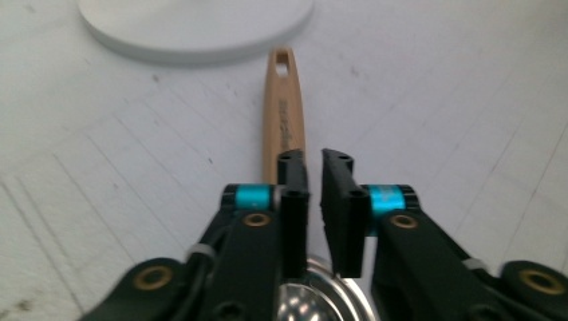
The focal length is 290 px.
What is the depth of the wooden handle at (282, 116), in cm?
16.8
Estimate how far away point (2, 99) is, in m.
0.19
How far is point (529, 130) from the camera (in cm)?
19.7
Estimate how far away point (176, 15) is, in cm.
23.8
